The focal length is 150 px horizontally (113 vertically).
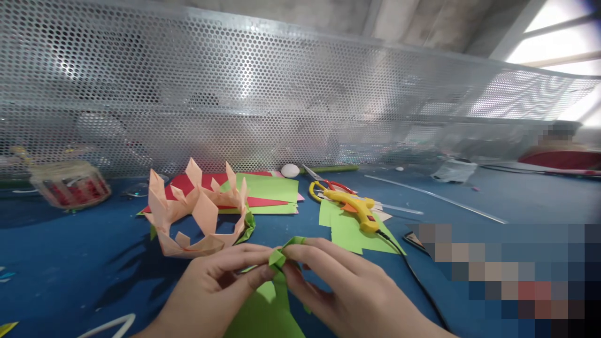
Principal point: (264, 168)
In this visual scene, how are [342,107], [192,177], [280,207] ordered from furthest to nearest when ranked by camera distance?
[342,107] > [280,207] > [192,177]

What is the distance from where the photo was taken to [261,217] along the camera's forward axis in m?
0.297

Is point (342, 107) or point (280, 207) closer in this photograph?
point (280, 207)

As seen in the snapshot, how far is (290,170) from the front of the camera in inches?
18.86

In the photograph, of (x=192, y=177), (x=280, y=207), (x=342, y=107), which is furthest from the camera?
(x=342, y=107)

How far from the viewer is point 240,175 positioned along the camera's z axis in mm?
498

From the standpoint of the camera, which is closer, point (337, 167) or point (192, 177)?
point (192, 177)

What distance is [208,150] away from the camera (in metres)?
0.558

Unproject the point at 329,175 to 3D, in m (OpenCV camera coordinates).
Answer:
(0.233, 0.032, 0.535)

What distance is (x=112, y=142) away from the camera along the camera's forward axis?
0.501 metres

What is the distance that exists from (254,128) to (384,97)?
1.539 feet

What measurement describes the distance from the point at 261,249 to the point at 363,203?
257 millimetres

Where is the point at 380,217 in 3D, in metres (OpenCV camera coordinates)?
(0.236, 0.133, 0.303)

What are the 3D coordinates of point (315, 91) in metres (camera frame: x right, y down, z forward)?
(0.172, -0.344, 0.500)

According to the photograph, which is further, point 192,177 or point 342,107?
point 342,107

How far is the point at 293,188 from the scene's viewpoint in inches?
16.33

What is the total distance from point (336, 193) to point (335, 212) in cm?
5.5

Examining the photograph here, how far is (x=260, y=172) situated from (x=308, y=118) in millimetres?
314

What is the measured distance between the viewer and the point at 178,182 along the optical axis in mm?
435

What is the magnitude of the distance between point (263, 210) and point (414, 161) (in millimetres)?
860

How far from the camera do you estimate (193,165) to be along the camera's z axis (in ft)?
0.876

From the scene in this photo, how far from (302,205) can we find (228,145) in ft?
1.250

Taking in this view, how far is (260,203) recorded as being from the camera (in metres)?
0.336
